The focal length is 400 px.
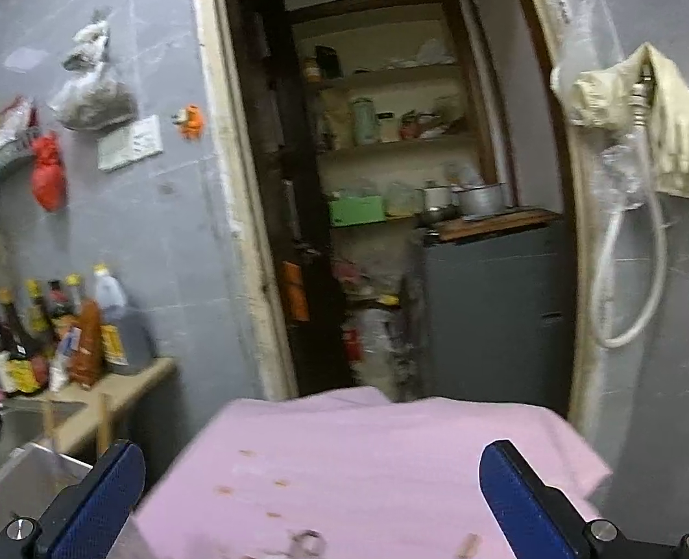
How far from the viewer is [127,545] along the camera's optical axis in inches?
8.31

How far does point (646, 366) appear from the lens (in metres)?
0.66

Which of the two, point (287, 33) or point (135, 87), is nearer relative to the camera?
point (135, 87)

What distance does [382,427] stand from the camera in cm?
47.0

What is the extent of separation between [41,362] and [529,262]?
1317mm

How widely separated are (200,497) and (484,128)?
187.4 centimetres

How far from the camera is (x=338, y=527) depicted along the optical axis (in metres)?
0.33

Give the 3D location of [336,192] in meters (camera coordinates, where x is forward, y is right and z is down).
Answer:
(2.039, -0.037, -0.449)

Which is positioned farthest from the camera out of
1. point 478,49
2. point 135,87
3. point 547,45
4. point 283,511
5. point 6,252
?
point 478,49

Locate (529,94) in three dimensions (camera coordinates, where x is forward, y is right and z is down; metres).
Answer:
(1.249, 0.683, -0.696)

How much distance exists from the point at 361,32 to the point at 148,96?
1.55 m

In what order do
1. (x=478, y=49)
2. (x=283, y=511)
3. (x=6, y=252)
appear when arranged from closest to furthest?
(x=283, y=511) → (x=6, y=252) → (x=478, y=49)

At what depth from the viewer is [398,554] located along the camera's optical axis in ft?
0.93

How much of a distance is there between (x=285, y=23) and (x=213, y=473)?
1689mm

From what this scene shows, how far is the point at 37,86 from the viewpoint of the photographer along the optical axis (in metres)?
0.74

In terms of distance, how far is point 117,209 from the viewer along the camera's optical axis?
79.3 cm

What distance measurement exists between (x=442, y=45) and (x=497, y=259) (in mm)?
1322

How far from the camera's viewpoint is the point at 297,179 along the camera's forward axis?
1.59 m

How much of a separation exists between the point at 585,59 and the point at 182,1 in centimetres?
81.6

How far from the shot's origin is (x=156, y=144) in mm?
747

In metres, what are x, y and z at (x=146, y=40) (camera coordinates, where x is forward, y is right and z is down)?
(0.699, -0.419, -0.555)

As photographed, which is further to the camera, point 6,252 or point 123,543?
point 6,252

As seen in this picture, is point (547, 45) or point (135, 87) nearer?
point (547, 45)
